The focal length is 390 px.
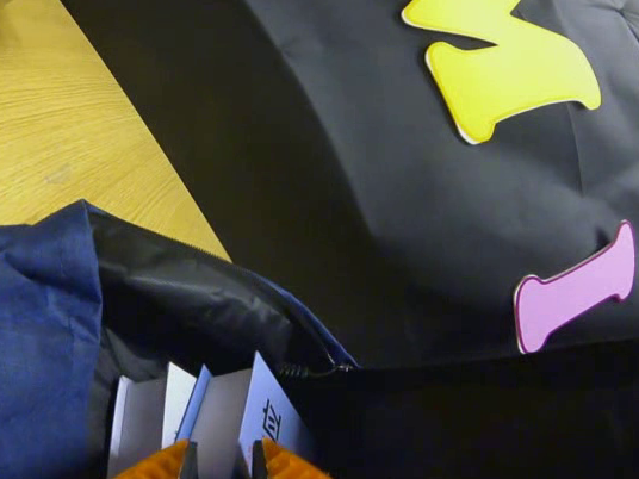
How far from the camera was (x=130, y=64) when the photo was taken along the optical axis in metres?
0.353

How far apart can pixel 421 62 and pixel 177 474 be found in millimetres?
484

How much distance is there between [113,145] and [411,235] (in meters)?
0.354

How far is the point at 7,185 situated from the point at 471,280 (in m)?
0.513

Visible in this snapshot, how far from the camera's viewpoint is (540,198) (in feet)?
1.506

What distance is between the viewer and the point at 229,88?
381 millimetres

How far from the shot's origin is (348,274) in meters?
0.488

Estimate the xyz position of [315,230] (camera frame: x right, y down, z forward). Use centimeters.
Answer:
(-0.5, -1.3, 46.2)

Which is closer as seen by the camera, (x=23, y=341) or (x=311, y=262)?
(x=23, y=341)

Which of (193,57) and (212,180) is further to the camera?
(212,180)

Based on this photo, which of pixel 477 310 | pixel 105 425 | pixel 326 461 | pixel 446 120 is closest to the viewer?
pixel 105 425

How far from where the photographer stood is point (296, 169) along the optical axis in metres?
0.428

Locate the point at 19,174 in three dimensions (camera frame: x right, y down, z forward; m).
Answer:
(-0.180, -0.055, 0.178)

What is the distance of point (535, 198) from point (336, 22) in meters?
0.350

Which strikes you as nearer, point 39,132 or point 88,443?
point 88,443

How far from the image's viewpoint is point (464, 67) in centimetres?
41.0

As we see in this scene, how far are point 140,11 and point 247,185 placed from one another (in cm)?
27.8

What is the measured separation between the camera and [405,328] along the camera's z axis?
522mm

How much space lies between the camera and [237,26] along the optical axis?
13.67 inches

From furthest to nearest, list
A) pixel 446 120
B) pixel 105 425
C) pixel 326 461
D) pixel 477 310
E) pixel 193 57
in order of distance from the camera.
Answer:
pixel 477 310
pixel 446 120
pixel 193 57
pixel 326 461
pixel 105 425

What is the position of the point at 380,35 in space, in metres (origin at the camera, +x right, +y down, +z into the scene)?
(0.087, -0.272, 0.380)

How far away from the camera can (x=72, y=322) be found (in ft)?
0.467

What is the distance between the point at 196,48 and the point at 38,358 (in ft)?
1.252
